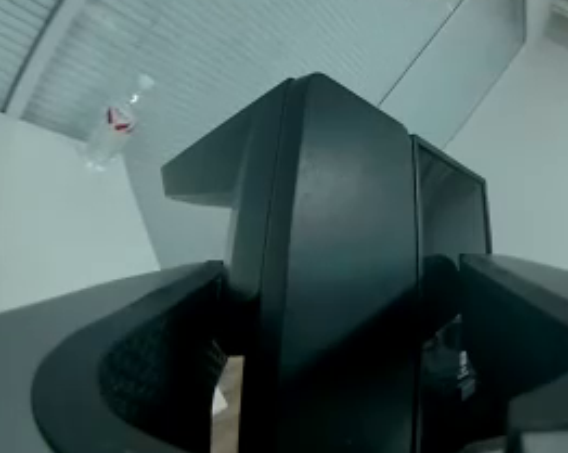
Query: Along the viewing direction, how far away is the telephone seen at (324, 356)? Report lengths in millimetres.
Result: 97 mm
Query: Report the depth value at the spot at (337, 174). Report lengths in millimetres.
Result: 99 mm
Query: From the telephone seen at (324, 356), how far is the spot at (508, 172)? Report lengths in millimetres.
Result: 2290 mm
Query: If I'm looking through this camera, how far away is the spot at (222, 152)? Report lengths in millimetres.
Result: 129 mm
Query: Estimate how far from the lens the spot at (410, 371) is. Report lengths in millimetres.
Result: 111 mm
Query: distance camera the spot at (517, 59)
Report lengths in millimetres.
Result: 1789 mm
